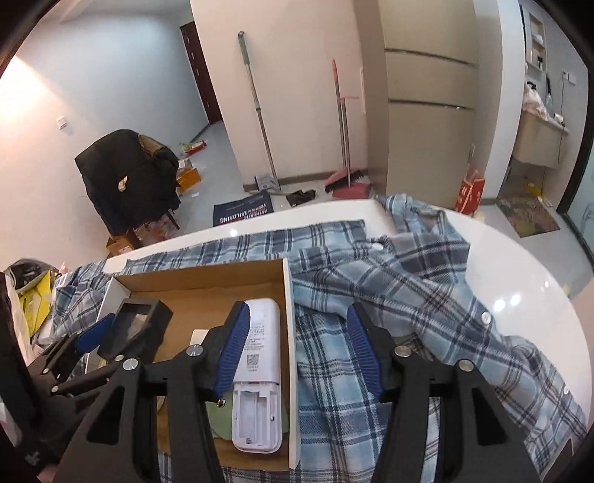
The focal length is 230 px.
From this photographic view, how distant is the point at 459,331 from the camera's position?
14.0 centimetres

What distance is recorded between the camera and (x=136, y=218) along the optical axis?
3.913 feet

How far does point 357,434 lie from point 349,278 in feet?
0.470

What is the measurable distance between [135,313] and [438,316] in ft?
0.864

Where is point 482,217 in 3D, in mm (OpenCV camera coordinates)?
(1269, -211, 1164)

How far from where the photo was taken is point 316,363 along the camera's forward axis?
18.1cm

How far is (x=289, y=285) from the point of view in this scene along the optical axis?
0.627ft

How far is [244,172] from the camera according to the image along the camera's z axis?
160.4cm

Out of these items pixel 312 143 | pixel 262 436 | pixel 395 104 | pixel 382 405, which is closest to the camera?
pixel 262 436

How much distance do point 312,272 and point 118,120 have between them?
101.39 inches

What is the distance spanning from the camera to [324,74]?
3.489 feet

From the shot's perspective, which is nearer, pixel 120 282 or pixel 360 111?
pixel 120 282

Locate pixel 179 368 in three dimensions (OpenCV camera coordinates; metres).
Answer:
(-0.041, 0.042, 0.065)

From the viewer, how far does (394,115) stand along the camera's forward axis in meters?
0.851

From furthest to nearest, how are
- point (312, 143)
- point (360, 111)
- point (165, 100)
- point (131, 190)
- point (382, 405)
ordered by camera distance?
point (165, 100) → point (312, 143) → point (360, 111) → point (131, 190) → point (382, 405)

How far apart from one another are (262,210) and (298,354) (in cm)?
137.6

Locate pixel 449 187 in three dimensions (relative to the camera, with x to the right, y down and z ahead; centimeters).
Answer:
(92.4, -36.7, 111.1)

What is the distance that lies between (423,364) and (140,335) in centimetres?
16.8

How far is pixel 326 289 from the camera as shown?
0.222 meters

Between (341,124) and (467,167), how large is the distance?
0.789m

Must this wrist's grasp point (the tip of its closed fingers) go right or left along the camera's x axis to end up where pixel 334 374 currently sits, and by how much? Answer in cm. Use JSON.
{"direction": "right", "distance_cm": 3.1}

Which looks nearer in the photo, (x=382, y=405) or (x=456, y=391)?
(x=456, y=391)

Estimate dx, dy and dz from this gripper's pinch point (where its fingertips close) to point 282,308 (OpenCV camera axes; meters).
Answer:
(-0.014, 0.023, 0.090)

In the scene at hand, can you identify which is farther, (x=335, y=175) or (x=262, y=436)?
(x=335, y=175)

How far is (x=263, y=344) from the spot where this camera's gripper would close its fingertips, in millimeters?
72

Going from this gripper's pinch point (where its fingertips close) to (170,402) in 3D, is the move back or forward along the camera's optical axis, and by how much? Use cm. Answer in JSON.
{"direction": "back", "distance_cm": 7.9}

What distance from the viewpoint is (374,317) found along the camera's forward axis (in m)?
0.189
